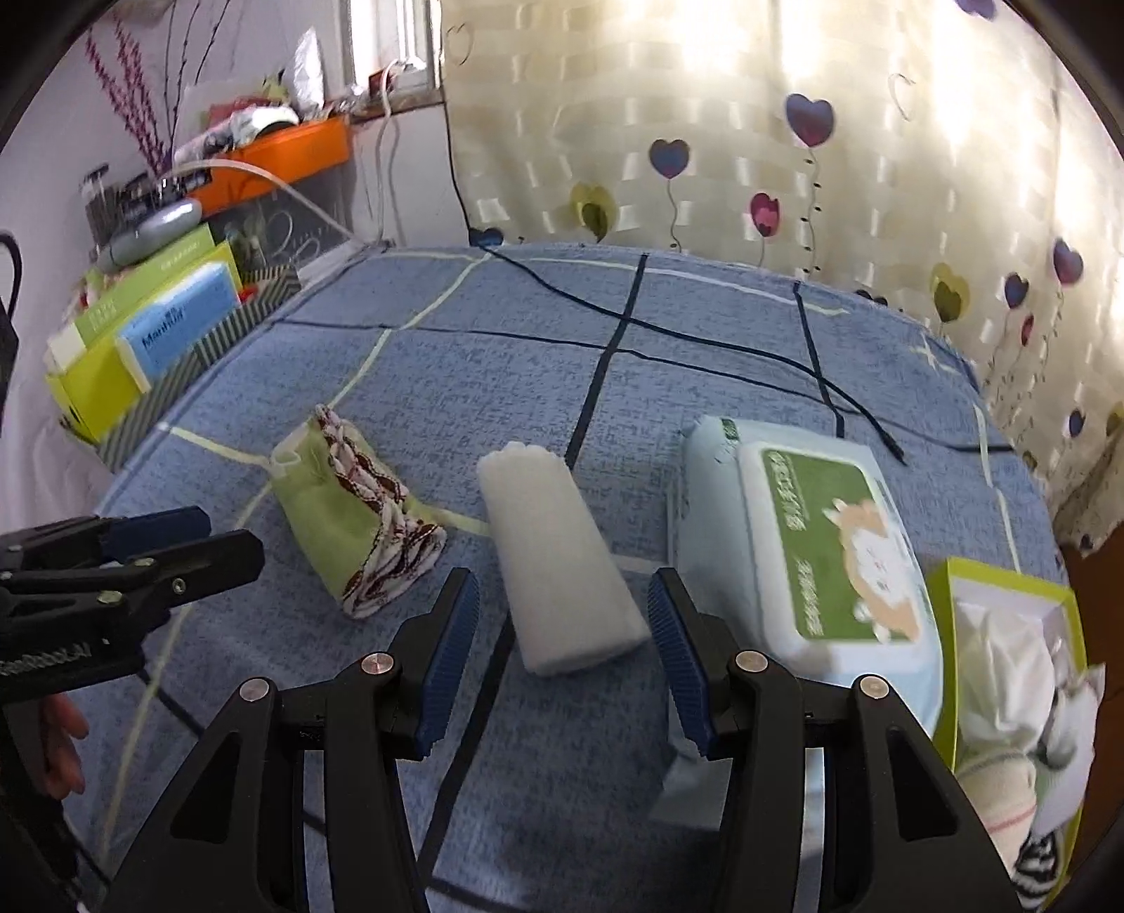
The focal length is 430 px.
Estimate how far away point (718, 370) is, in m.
0.28
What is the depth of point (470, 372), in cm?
27.8
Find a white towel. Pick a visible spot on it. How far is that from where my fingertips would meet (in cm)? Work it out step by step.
Where the fingertips would meet: at (562, 590), depth ≈ 12.9 cm
White towel: at (575, 616), depth ≈ 15.5 cm
Ahead = object depth - fingertip depth = 15.5 - 12.9 = 2.6 cm
Right of the fingertips ≈ 0.5 cm
Down from the fingertips ≈ 1.8 cm
Total distance = sqrt(ahead^2 + right^2 + down^2) = sqrt(2.6^2 + 0.5^2 + 1.8^2) = 3.2 cm
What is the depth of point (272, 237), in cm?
44.5
